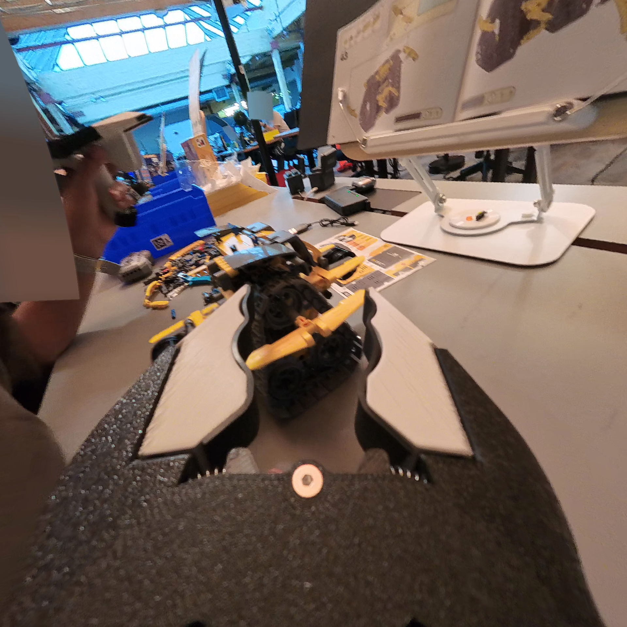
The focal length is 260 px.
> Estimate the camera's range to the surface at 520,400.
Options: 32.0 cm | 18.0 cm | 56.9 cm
18.0 cm
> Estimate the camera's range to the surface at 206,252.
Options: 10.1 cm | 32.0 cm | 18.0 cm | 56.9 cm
56.9 cm
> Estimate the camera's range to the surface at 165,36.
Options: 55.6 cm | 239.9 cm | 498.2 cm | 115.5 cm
498.2 cm
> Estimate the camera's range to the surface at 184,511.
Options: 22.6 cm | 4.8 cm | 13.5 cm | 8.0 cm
4.8 cm
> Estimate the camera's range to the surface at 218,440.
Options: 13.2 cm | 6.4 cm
6.4 cm
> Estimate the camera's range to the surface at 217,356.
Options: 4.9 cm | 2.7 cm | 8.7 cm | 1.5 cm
8.7 cm
